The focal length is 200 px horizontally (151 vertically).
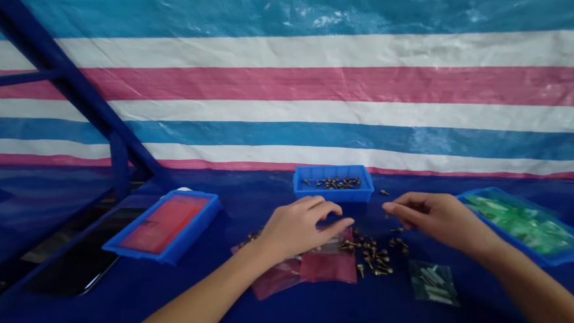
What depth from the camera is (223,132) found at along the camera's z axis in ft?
1.575

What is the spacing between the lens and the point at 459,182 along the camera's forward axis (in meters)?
0.445

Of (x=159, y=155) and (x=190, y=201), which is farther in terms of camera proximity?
(x=159, y=155)

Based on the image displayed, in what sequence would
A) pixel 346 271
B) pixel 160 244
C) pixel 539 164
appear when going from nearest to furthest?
pixel 346 271 < pixel 160 244 < pixel 539 164

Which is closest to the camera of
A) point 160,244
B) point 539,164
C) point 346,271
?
point 346,271

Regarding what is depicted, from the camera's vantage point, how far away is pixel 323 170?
43.8 cm

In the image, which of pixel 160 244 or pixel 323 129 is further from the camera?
pixel 323 129

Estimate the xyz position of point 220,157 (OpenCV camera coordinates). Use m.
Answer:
(-0.163, -0.011, 0.522)

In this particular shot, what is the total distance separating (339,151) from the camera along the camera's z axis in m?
0.482

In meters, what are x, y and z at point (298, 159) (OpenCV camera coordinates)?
(0.031, -0.007, 0.514)

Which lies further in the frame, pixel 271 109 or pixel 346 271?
pixel 271 109

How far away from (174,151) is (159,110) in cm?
12.2

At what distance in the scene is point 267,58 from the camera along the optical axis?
367mm

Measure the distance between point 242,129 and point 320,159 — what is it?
20.3 centimetres

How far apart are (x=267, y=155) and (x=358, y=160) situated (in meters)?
0.229

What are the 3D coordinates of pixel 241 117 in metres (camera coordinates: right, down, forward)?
(-0.094, -0.123, 0.452)

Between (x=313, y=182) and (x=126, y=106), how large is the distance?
439 millimetres

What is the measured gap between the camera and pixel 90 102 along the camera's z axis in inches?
16.71

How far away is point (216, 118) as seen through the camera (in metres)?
0.457

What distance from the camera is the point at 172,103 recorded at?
17.56 inches

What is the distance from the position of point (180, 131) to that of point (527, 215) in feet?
2.197

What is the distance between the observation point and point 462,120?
0.367 meters

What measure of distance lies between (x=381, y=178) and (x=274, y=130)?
0.993 ft
